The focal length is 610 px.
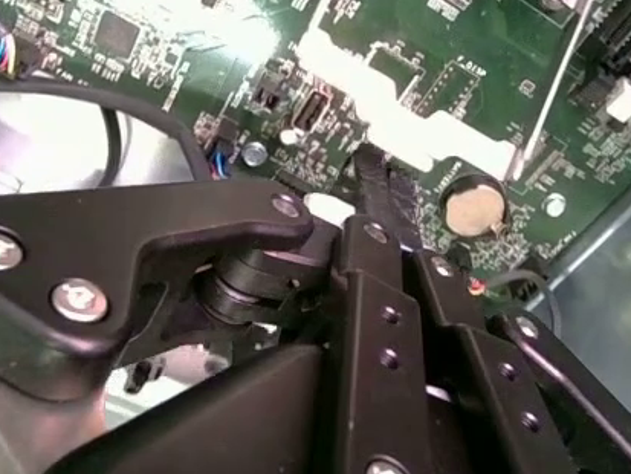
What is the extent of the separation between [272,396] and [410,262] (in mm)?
56

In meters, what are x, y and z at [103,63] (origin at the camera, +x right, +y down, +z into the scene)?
(-0.063, -0.052, 0.181)

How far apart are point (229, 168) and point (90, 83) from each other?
0.161 ft

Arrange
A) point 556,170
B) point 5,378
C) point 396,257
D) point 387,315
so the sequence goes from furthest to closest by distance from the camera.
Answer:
point 556,170, point 396,257, point 387,315, point 5,378

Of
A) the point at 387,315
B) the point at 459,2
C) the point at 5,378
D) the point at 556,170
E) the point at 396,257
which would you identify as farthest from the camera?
the point at 556,170

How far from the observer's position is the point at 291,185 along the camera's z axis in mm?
202

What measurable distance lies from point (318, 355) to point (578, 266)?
0.149m

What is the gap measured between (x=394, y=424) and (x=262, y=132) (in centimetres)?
13.4

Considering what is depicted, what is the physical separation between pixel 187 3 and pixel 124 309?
121mm

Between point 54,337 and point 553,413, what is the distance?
0.274 feet

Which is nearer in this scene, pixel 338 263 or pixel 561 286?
pixel 338 263

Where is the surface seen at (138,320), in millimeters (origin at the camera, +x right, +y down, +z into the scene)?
(-28, 13, 95)

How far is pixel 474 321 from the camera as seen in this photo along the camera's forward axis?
0.368 feet

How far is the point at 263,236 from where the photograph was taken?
0.105 metres

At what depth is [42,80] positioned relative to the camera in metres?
0.176

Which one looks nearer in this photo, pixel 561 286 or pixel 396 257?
pixel 396 257

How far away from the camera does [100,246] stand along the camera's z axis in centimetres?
8.1

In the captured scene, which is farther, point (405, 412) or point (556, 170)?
point (556, 170)

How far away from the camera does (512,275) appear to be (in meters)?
0.210

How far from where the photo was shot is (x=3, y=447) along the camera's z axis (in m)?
0.064

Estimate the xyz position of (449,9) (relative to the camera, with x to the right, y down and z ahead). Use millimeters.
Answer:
(37, -63, 167)

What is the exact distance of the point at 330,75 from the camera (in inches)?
5.26

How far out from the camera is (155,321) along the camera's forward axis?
0.099m
